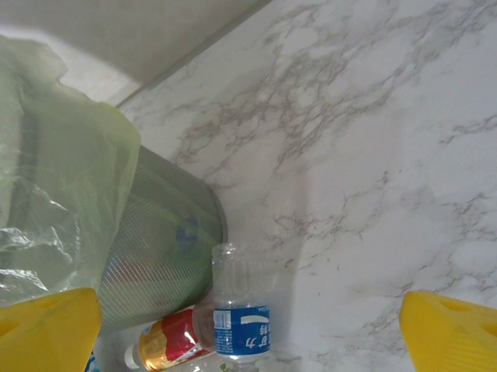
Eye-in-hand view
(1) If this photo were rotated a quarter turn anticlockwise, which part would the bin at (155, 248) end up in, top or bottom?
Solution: bottom
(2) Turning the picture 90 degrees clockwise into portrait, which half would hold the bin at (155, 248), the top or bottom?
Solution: top
